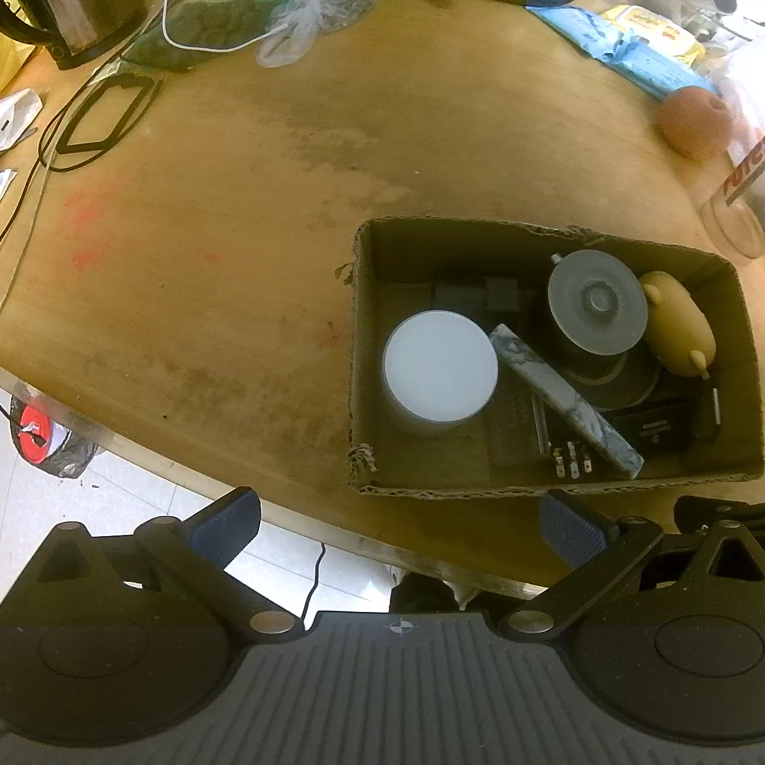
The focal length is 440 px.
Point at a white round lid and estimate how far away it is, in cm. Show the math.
Location: (441, 368)
Opposite edges: (399, 325), (481, 407)
Apparent size = √((481 − 399)² + (407 − 325)²) = 116 px
Physical size ≈ 5.3 cm
Depth = focal length × physical size ÷ apparent size = 440 × 5.3 ÷ 116 = 20.1 cm
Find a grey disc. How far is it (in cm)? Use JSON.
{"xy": [595, 296], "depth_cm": 20.4}
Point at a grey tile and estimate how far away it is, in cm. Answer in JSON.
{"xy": [144, 484], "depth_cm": 93.7}
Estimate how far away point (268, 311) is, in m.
0.269
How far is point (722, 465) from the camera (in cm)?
21.2
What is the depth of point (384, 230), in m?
0.208
